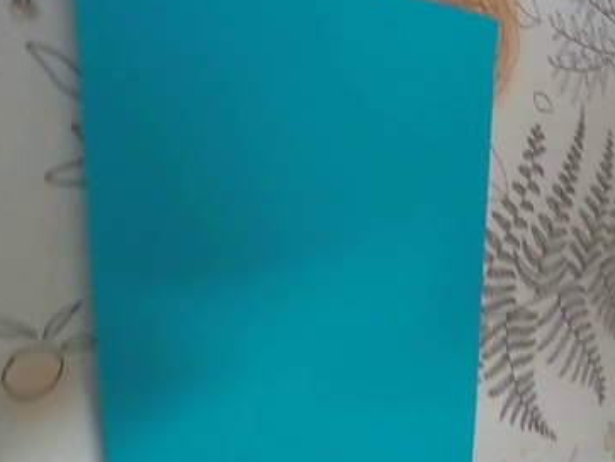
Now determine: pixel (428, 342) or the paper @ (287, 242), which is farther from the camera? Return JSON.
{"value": "pixel (428, 342)"}
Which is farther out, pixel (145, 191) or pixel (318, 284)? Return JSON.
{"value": "pixel (318, 284)"}
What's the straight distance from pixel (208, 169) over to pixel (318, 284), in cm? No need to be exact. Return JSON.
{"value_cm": 3}
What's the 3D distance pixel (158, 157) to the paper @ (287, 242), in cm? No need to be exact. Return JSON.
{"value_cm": 3}
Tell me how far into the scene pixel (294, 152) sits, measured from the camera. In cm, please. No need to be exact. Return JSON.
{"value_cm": 13}
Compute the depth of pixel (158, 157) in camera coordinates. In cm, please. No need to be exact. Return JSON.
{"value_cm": 11}
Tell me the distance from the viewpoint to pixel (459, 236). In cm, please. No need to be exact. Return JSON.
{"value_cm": 16}
